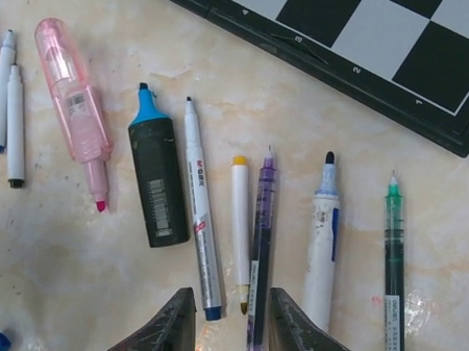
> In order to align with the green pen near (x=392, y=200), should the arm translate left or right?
Right.
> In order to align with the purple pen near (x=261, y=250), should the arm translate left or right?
Right.
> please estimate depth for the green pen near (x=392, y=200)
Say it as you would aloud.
Twenty-four centimetres.
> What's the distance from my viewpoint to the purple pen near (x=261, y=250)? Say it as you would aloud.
Twenty-five centimetres.
